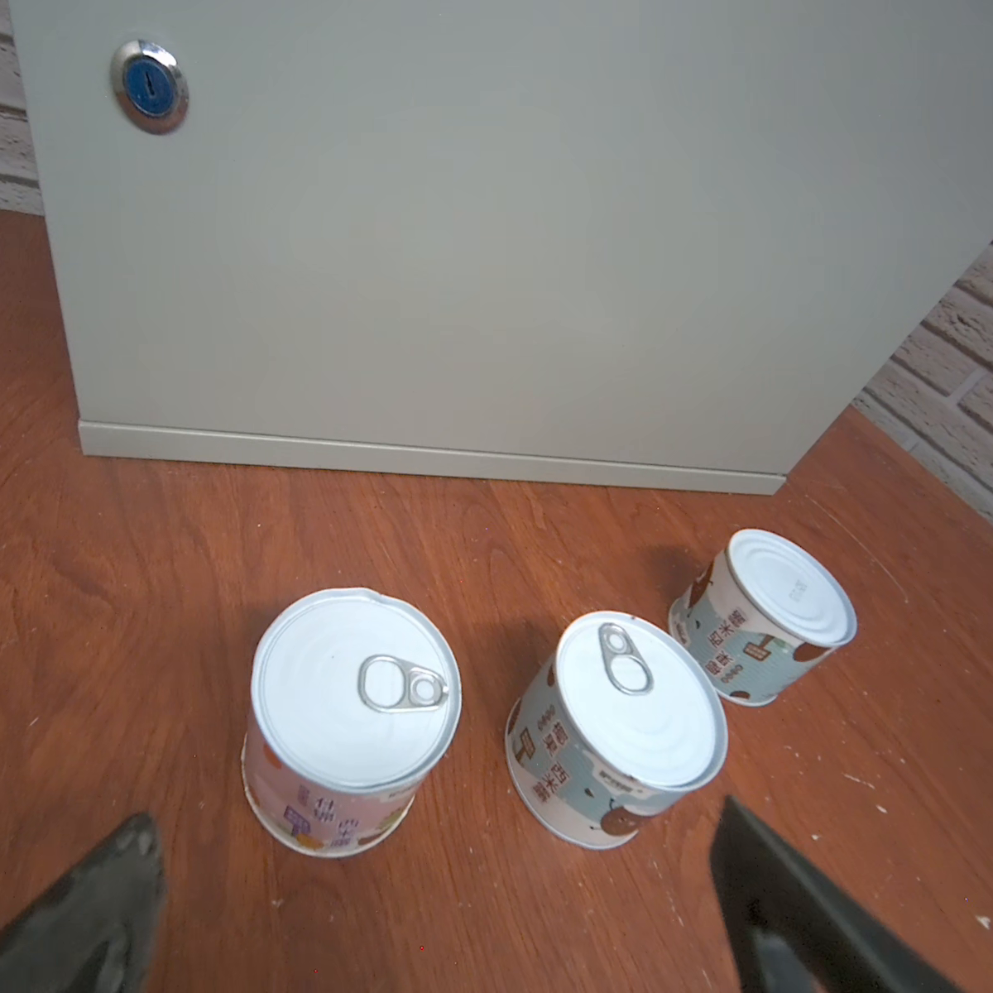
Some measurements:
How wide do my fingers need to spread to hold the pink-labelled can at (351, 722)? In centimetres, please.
6.9 centimetres
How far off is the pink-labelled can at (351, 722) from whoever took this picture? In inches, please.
7.5 inches
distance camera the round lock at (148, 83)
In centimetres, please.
20.7 centimetres
